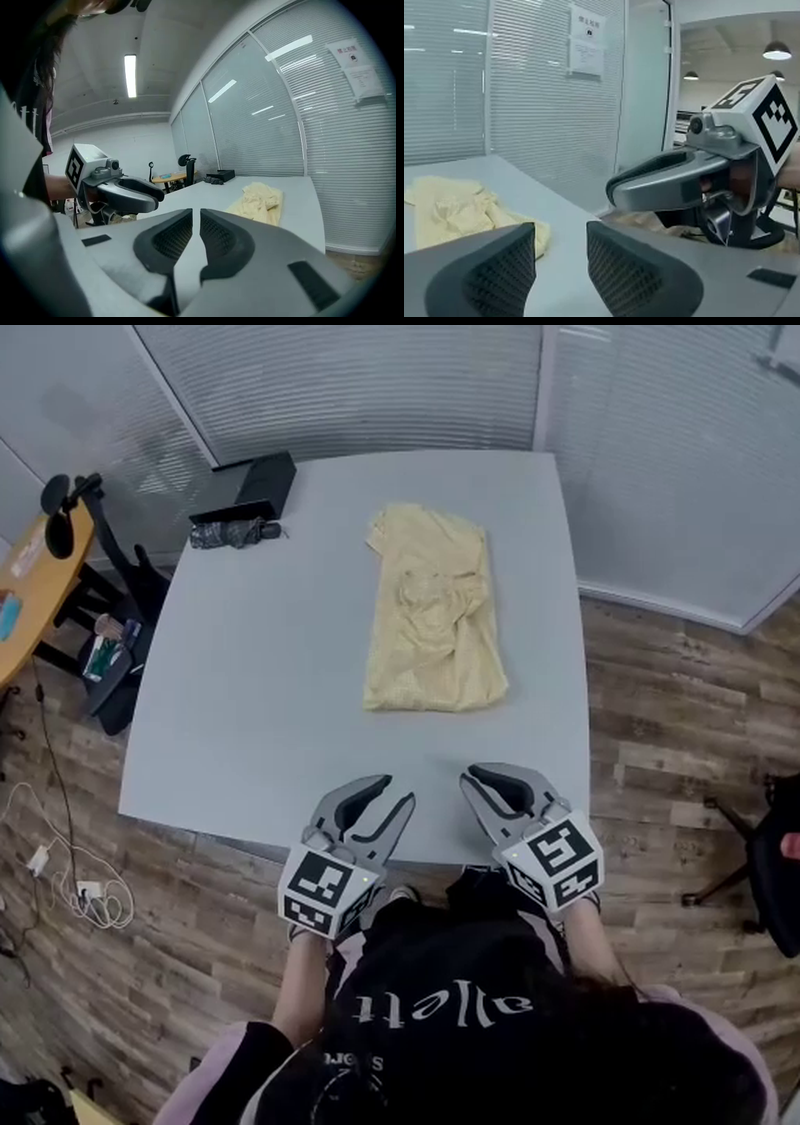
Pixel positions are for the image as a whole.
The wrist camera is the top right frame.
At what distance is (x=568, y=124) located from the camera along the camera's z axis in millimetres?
1256

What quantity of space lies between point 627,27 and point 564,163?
124.7cm

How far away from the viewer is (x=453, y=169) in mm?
640

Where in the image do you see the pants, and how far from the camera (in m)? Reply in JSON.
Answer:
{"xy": [470, 207], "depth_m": 0.364}

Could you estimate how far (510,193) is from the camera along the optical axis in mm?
558

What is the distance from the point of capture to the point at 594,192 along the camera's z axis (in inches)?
64.65

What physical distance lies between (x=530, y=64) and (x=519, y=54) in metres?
0.089

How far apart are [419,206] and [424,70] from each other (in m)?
0.675

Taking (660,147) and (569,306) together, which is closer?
(569,306)

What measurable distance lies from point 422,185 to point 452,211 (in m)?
0.241

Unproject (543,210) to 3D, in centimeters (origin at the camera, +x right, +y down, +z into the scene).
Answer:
(-16.0, 14.9, 50.8)

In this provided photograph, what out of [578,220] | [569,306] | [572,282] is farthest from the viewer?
[578,220]

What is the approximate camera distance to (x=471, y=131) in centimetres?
82.1

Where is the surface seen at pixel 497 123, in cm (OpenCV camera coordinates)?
(-57.0, -18.9, 91.1)

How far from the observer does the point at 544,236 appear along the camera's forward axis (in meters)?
0.367

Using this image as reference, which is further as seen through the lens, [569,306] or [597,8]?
[597,8]

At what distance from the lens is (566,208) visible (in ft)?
1.755

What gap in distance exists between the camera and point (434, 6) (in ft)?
1.600
